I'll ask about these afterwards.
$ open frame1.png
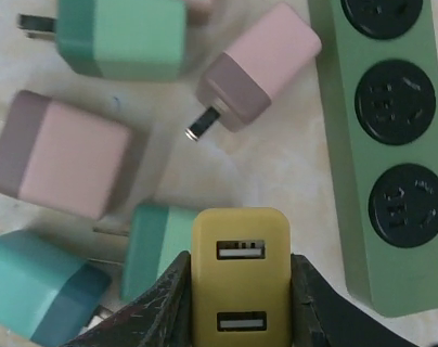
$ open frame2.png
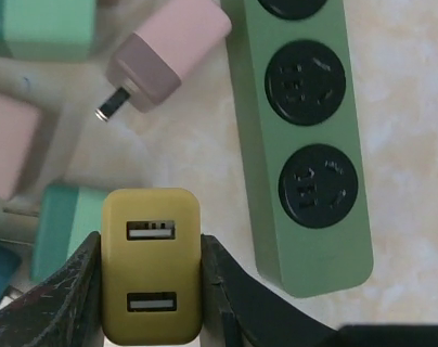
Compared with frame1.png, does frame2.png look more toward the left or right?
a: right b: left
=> a: right
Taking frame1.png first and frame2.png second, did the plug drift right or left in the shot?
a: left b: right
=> a: left
